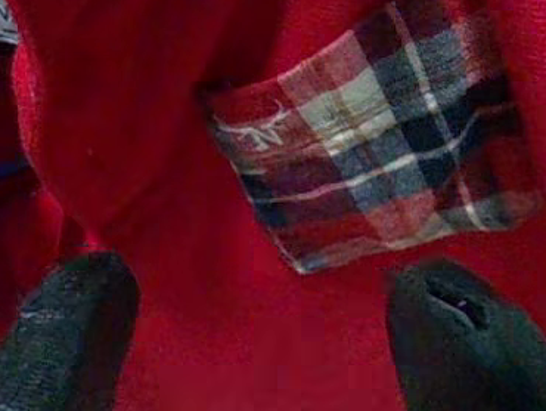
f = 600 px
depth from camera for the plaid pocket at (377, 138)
around 15.5 centimeters
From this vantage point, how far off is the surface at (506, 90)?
around 14.5 centimeters
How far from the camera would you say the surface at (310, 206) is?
around 17.3 centimeters
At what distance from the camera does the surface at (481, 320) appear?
around 7.9 centimeters
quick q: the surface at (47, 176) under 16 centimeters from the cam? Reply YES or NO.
YES
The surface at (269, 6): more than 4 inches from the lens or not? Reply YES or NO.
YES
